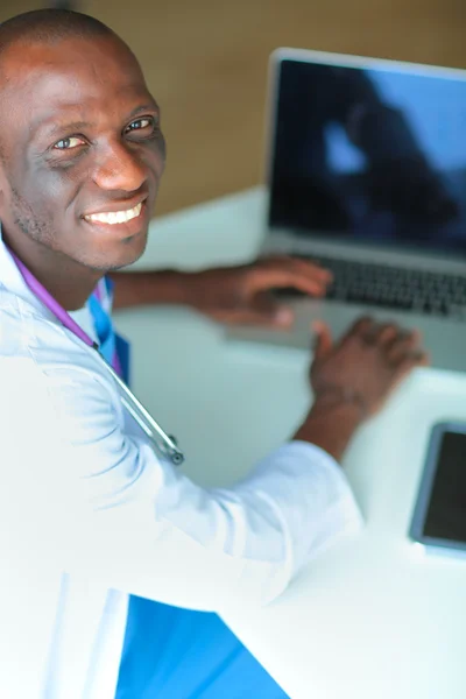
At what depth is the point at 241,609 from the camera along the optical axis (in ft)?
3.33

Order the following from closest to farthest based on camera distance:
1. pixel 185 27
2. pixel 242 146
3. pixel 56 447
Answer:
pixel 56 447 < pixel 242 146 < pixel 185 27

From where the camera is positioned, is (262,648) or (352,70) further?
(352,70)

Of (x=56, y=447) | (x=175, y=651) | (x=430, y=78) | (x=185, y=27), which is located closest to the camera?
(x=56, y=447)

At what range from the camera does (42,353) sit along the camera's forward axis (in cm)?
86

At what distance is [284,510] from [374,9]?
3613 millimetres

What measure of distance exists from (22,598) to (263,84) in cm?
301

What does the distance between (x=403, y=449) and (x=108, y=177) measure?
0.55 meters

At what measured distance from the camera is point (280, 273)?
1463 mm

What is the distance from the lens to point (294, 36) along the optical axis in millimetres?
3961

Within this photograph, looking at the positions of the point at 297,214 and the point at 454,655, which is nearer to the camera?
the point at 454,655

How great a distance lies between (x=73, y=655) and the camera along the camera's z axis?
3.18 feet

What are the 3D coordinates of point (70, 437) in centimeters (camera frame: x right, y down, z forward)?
(-15, 8, 85)

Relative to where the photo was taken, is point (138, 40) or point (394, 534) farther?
point (138, 40)

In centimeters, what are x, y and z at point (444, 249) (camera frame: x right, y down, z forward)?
(35, -16, 150)

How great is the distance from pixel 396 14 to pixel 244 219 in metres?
2.88

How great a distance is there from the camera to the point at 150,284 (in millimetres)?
1453

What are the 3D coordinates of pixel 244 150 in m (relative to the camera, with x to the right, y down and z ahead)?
(0.04, -0.70, 3.23)

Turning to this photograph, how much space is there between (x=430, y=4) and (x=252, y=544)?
3823mm

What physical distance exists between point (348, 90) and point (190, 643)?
0.84 meters

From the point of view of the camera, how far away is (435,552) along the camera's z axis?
1.07 m

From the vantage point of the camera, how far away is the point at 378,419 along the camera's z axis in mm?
1251

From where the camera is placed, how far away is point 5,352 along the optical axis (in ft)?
2.79
